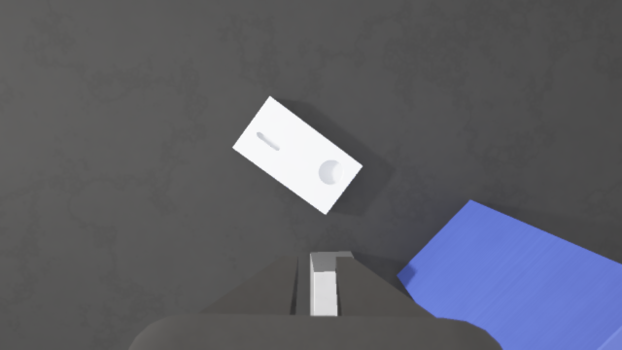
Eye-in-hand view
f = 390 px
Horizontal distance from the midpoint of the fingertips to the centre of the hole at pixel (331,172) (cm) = 3
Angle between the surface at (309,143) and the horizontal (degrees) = 0
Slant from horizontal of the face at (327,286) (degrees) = 0
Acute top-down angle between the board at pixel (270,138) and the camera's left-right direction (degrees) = 37
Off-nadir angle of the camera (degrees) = 8
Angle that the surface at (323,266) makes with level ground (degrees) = 90
